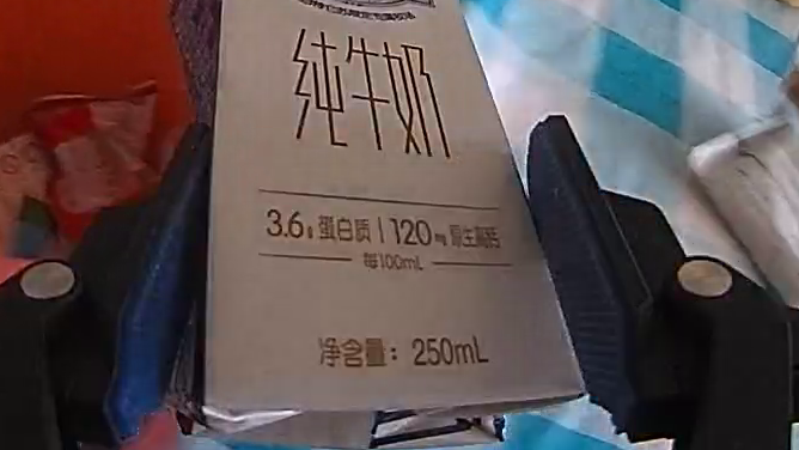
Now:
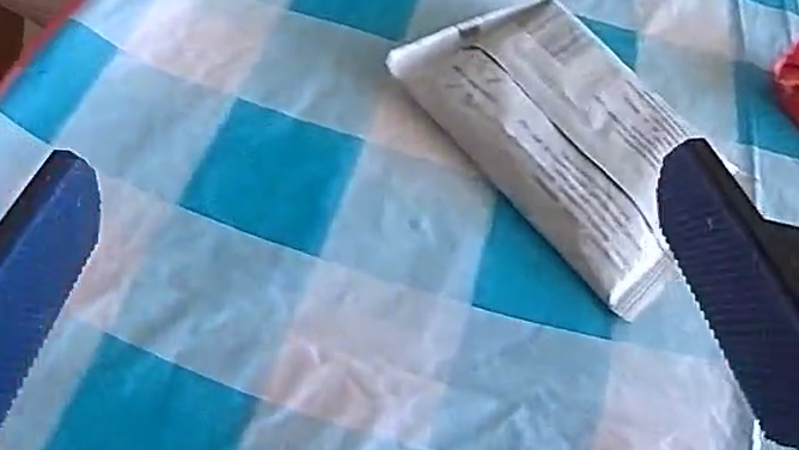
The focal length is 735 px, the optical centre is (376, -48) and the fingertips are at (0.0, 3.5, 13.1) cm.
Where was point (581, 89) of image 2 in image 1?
out of view
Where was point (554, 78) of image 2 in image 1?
out of view
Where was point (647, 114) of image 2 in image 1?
out of view
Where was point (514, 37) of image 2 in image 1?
[774, 151]
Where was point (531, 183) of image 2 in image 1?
[792, 273]
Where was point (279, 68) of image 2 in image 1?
[602, 147]
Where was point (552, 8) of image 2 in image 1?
[793, 130]
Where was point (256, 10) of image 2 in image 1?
[565, 87]
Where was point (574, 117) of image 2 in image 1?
out of view
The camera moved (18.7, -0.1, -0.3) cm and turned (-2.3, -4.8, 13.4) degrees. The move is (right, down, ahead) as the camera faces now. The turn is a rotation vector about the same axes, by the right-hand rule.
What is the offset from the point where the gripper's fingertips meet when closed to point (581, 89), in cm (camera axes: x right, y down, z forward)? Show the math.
In image 1: out of view, so can't triangulate
Estimated depth: about 29.8 cm
Right of the camera: about 8.7 cm
Down from the camera: about 5.8 cm
Offset = (right, down, depth) - fingertips = (8.7, 5.8, 29.8) - (0.0, 3.5, 13.1) = (8.7, 2.3, 16.7) cm
Between the fingers? no
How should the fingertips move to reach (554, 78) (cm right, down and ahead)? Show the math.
In image 1: out of view, so can't triangulate
Estimated depth: about 30.0 cm
Right of the camera: about 7.5 cm
Down from the camera: about 5.3 cm
Offset = (right, down, depth) - fingertips = (7.5, 5.3, 30.0) - (0.0, 3.5, 13.1) = (7.5, 1.8, 16.9) cm
Between the fingers? no
